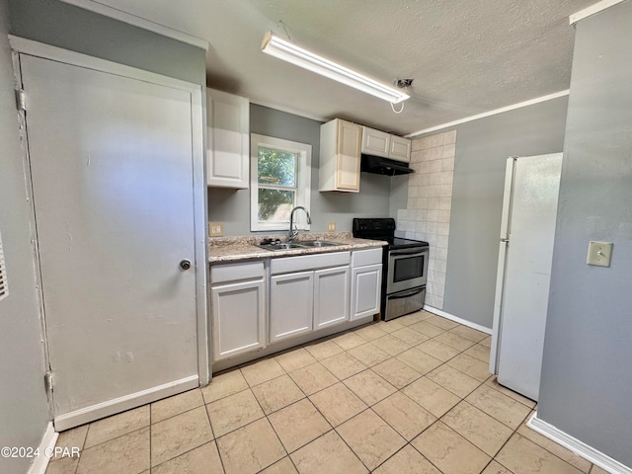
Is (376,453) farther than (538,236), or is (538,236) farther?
(538,236)

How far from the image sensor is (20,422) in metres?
1.09

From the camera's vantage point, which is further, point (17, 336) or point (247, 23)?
point (247, 23)

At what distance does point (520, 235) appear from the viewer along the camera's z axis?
68.8 inches

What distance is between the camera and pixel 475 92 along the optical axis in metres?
2.21

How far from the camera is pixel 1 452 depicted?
3.08ft

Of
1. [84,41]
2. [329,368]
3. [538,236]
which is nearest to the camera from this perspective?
[84,41]

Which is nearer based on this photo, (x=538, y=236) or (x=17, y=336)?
(x=17, y=336)

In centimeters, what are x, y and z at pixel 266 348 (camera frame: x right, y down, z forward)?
(-44, 98, 219)

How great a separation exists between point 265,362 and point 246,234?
1.22 metres

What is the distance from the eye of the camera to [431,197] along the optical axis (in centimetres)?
319

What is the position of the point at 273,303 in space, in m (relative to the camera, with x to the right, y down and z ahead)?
(-0.37, 0.57, 2.12)

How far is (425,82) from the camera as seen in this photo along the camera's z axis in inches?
80.7

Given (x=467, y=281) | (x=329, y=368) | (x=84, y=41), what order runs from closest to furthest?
(x=84, y=41)
(x=329, y=368)
(x=467, y=281)

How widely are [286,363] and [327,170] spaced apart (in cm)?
203

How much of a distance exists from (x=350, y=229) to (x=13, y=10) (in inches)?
119

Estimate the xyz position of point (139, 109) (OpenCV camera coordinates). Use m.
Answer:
(-1.04, -0.75, 1.47)

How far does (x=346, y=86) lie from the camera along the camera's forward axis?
213 cm

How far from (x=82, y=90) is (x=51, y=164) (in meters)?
0.43

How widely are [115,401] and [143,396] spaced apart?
15cm

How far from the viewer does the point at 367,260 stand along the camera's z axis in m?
2.71

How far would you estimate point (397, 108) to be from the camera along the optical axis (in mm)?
2566

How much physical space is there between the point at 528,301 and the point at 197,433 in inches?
89.7
